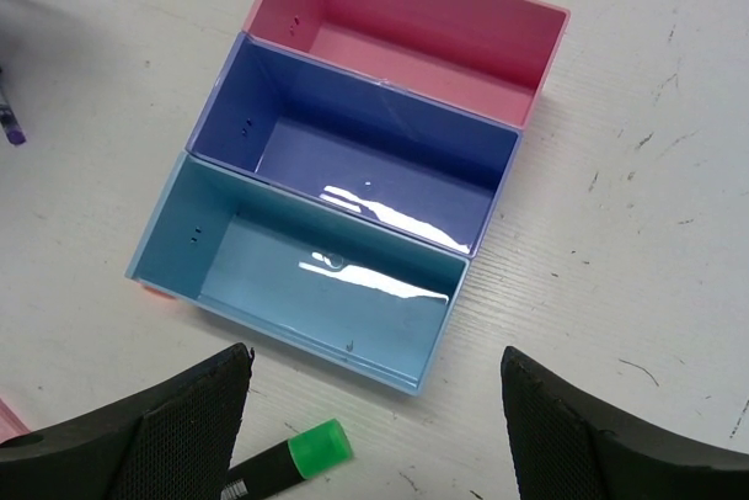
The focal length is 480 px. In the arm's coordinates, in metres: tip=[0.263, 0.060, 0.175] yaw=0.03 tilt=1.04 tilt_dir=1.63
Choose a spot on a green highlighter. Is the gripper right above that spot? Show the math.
Green highlighter: at (289, 456)
Where the gripper would land: (399, 366)
Gap right in the image ≈ -0.068 m
Gap up in the image ≈ -0.055 m
Image right, in the arm's axes = (cos(yaw), sin(yaw)) = (cos(0.03), sin(0.03)) = (1.000, 0.030)
Image up, in the arm's axes = (-sin(yaw), cos(yaw)) = (-0.030, 1.000)
Move = gap right × image right + gap up × image up = -0.068 × (1.000, 0.030) + (-0.055) × (-0.030, 1.000) = (-0.066, -0.057) m
Goal = tip + move = (0.263, 0.060) + (-0.066, -0.057) = (0.197, 0.003) m
Distance to move = √((-0.066)² + (-0.057)²) = 0.087 m
Lined up (within 0.02 m)? 0.087 ≥ 0.02, so no
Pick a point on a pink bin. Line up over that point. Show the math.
Pink bin: at (406, 49)
Where the gripper would land: (399, 366)
Gap right in the image ≈ 0.005 m
Gap up in the image ≈ 0.219 m
Image right, in the arm's axes = (cos(yaw), sin(yaw)) = (cos(0.03), sin(0.03)) = (1.000, 0.030)
Image up, in the arm's axes = (-sin(yaw), cos(yaw)) = (-0.030, 1.000)
Move = gap right × image right + gap up × image up = 0.005 × (1.000, 0.030) + 0.219 × (-0.030, 1.000) = (-0.002, 0.219) m
Goal = tip + move = (0.263, 0.060) + (-0.002, 0.219) = (0.261, 0.279) m
Distance to move = √((-0.002)² + 0.219²) = 0.219 m
Lined up before moving (within 0.02 m)? 0.219 ≥ 0.02, so no
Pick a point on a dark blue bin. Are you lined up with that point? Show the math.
Dark blue bin: at (357, 148)
Where the gripper would land: (399, 366)
Gap right in the image ≈ -0.029 m
Gap up in the image ≈ 0.147 m
Image right, in the arm's axes = (cos(yaw), sin(yaw)) = (cos(0.03), sin(0.03)) = (1.000, 0.030)
Image up, in the arm's axes = (-sin(yaw), cos(yaw)) = (-0.030, 1.000)
Move = gap right × image right + gap up × image up = -0.029 × (1.000, 0.030) + 0.147 × (-0.030, 1.000) = (-0.033, 0.146) m
Goal = tip + move = (0.263, 0.060) + (-0.033, 0.146) = (0.230, 0.206) m
Distance to move = √((-0.033)² + 0.146²) = 0.150 m
Lined up (within 0.02 m)? 0.150 ≥ 0.02, so no
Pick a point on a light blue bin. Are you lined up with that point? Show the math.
Light blue bin: at (308, 271)
Where the gripper would land: (399, 366)
Gap right in the image ≈ -0.061 m
Gap up in the image ≈ 0.062 m
Image right, in the arm's axes = (cos(yaw), sin(yaw)) = (cos(0.03), sin(0.03)) = (1.000, 0.030)
Image up, in the arm's axes = (-sin(yaw), cos(yaw)) = (-0.030, 1.000)
Move = gap right × image right + gap up × image up = -0.061 × (1.000, 0.030) + 0.062 × (-0.030, 1.000) = (-0.063, 0.060) m
Goal = tip + move = (0.263, 0.060) + (-0.063, 0.060) = (0.200, 0.120) m
Distance to move = √((-0.063)² + 0.060²) = 0.087 m
Lined up (within 0.02 m)? 0.087 ≥ 0.02, so no
